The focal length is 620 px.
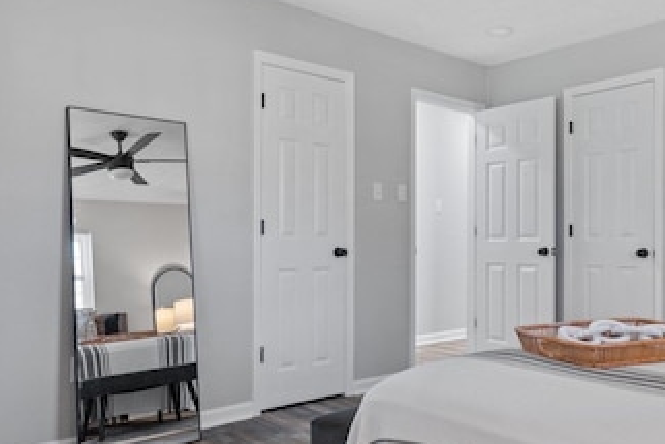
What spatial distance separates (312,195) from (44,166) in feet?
5.05

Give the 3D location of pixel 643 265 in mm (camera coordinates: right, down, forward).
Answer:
(2074, 289, 3890)

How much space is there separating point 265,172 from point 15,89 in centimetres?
134

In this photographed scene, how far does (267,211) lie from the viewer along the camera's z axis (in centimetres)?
388

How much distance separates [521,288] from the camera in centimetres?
457

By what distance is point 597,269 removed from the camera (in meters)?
4.15

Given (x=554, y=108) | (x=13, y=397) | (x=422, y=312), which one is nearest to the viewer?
(x=13, y=397)

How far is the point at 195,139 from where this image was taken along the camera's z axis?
143 inches

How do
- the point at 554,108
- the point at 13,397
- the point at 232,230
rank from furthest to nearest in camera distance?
the point at 554,108
the point at 232,230
the point at 13,397

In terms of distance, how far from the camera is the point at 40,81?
3.19 m

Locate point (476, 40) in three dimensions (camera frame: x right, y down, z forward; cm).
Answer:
(107, -133, 453)

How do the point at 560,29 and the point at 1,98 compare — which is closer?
the point at 1,98

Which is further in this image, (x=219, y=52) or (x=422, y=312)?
(x=422, y=312)

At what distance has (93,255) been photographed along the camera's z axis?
10.7 ft

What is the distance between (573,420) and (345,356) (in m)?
3.15

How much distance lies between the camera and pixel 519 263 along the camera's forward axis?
4.61 metres

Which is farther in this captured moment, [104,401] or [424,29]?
[424,29]

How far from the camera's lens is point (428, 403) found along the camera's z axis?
1375 millimetres

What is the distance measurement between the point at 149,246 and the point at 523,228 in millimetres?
2675

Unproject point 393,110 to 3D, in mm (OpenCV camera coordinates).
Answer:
(463, -802, 4525)

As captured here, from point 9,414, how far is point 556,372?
8.57ft

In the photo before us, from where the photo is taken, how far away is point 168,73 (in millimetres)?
3557

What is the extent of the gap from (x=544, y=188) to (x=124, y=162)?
2.83 m
